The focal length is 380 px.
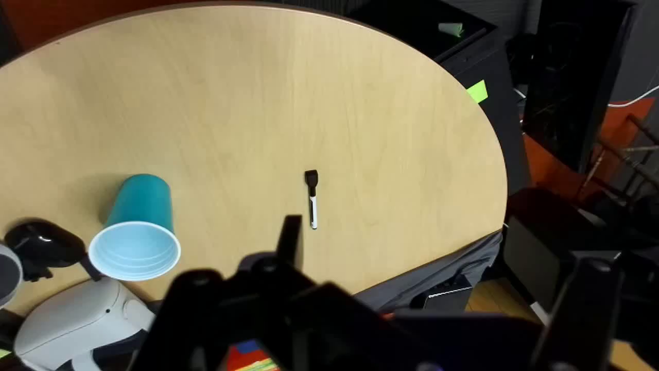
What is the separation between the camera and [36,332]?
0.534m

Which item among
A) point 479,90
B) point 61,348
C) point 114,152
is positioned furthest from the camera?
point 479,90

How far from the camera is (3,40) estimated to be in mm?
509

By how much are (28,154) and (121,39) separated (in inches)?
7.39

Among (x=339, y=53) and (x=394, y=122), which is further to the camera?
(x=394, y=122)

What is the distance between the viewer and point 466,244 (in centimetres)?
82.0

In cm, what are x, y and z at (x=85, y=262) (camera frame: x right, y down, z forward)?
(-36.5, 11.1, 55.8)

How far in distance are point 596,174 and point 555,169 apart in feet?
0.583

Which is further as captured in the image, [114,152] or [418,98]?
[418,98]

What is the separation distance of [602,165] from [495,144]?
153.0cm

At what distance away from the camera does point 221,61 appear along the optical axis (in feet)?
1.481

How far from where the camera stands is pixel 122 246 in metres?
0.470

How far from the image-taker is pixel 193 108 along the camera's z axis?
18.74 inches

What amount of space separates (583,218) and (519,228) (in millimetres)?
1896

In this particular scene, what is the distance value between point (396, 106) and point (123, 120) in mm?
366

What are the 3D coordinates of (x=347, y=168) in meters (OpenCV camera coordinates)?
(0.025, -0.029, 0.604)

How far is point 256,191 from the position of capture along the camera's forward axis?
1.904 ft

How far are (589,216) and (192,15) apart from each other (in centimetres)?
197.8

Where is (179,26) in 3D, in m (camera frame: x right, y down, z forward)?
(-0.168, -0.177, 0.416)

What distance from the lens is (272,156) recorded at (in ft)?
1.810

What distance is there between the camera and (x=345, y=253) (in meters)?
0.730

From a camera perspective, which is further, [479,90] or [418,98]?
[479,90]

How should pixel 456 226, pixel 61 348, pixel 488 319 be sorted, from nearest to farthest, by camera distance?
pixel 488 319 < pixel 61 348 < pixel 456 226
